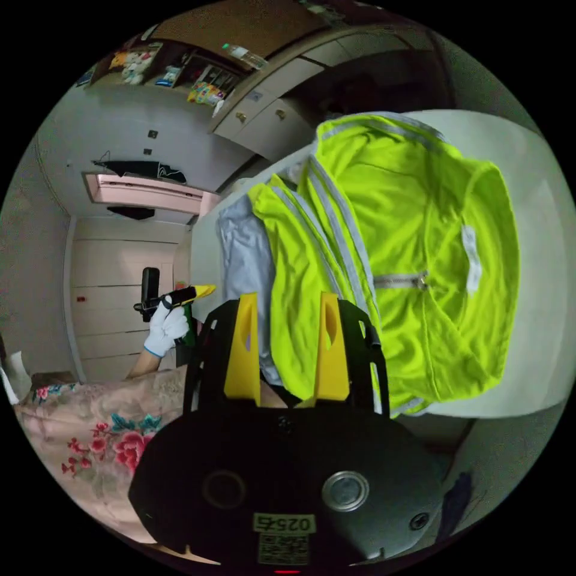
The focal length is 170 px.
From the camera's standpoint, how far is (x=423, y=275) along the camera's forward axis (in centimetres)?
15.3

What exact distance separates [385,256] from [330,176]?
0.417ft

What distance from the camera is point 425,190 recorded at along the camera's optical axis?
139 mm

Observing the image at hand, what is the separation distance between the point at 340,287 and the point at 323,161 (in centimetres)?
18.5

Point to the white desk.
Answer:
(540, 239)

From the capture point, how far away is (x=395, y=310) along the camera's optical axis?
0.177 meters

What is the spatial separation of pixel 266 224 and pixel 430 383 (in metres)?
0.350

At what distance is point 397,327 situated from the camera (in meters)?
0.174

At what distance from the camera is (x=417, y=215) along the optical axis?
0.492 ft

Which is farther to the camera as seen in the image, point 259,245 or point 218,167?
point 218,167

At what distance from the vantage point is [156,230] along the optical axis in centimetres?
232.3

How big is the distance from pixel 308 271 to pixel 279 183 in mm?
183

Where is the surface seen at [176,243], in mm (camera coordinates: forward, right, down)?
(2648, -2091, -956)

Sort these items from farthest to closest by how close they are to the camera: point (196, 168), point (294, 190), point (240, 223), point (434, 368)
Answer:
1. point (196, 168)
2. point (240, 223)
3. point (294, 190)
4. point (434, 368)

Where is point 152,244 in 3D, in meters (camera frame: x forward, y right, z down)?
(2.305, -2.398, -0.880)

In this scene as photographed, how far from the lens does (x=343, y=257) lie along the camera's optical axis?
0.204 metres

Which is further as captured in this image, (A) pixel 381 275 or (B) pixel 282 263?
(B) pixel 282 263

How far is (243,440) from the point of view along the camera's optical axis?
0.039m
